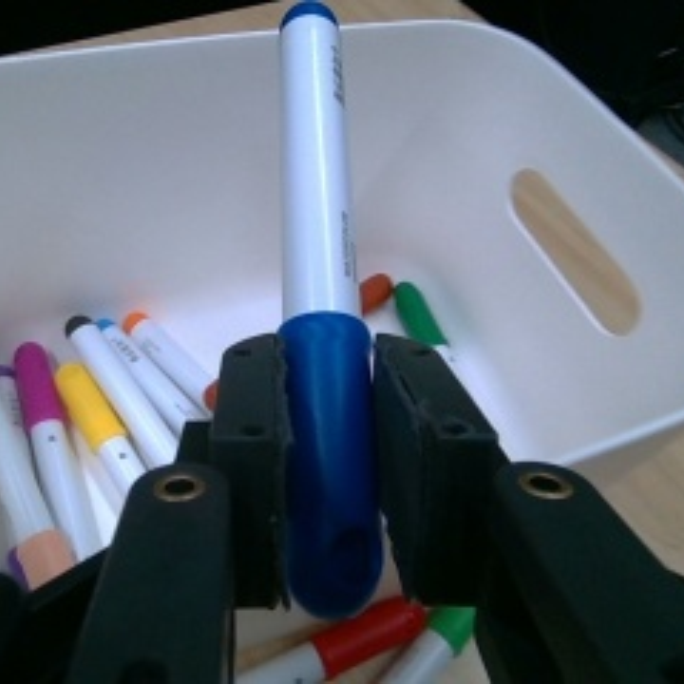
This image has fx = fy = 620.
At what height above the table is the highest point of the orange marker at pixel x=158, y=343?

2 cm

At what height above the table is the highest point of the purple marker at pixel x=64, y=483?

3 cm

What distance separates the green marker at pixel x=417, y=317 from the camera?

32 cm

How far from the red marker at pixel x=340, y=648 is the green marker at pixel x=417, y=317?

16 cm

